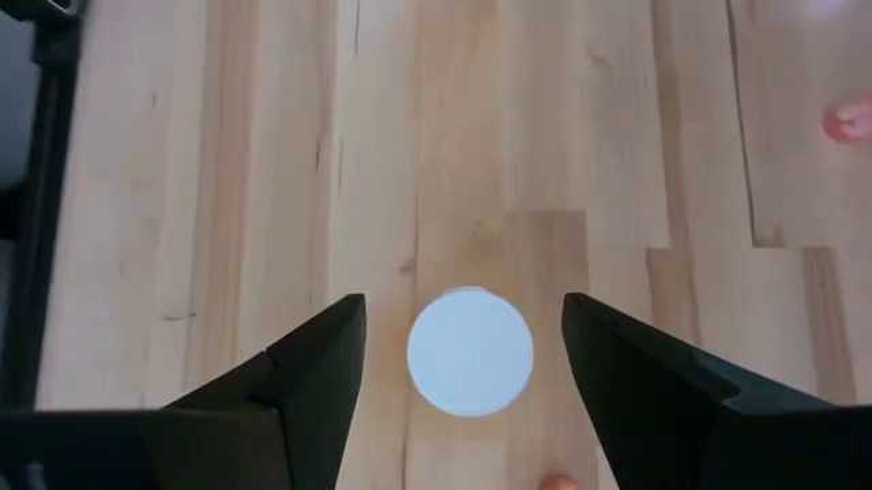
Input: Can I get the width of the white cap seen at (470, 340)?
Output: 4.5 cm
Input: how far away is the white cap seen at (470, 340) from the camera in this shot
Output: 16.0 cm
